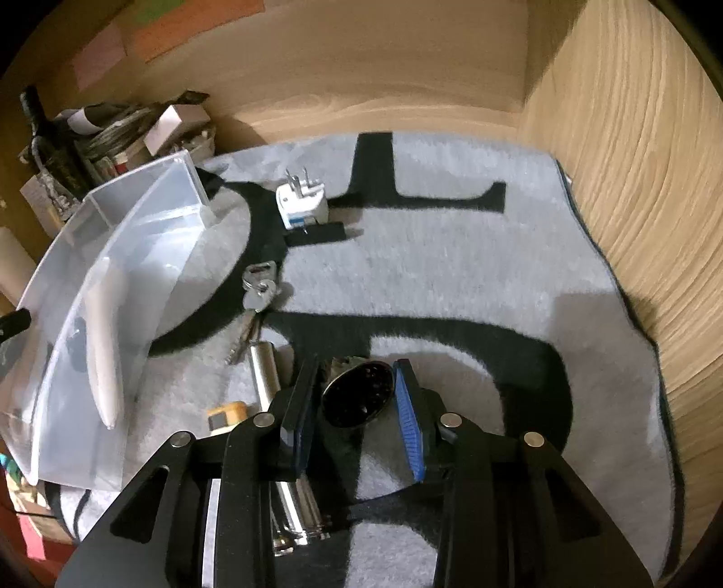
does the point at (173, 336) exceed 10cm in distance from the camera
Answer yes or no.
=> yes
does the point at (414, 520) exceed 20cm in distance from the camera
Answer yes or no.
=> no
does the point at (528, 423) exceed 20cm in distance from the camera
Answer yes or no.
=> no
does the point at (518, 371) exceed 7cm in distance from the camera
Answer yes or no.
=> yes
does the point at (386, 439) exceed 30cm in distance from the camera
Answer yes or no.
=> no
